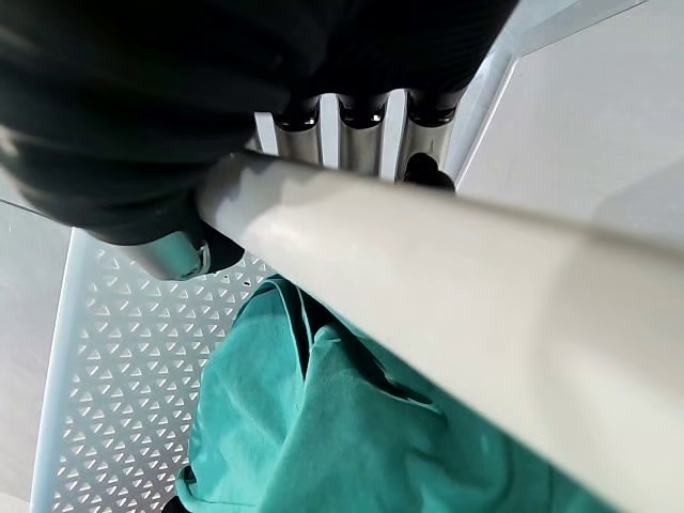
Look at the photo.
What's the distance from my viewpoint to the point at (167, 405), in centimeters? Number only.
23.6

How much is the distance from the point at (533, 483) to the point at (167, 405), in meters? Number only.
0.223

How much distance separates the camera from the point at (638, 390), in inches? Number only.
1.5

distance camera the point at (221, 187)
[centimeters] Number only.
8.7

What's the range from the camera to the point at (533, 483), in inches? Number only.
3.6

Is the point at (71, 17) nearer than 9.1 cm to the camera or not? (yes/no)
yes

